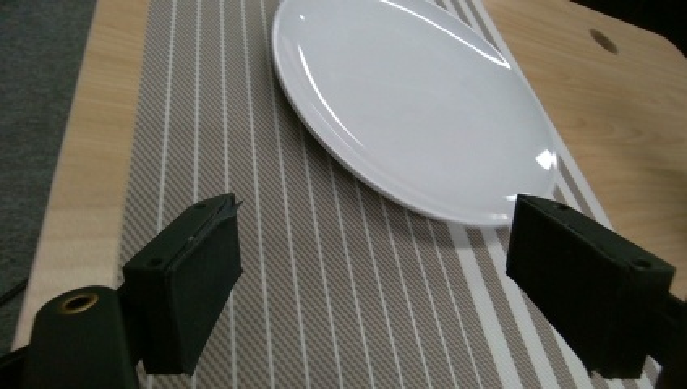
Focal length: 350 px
- Give me the direct distance from pixel 29,310 to pixel 616,154. Give it in cm. Round it. Format: JSON
- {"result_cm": 41}
- Nearer to camera: pixel 358,85, or pixel 62,65? Format: JSON
- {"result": "pixel 358,85"}
- In this picture, how far from the camera is pixel 616,154? Give it in cm. Round it. Format: JSON
- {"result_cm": 31}
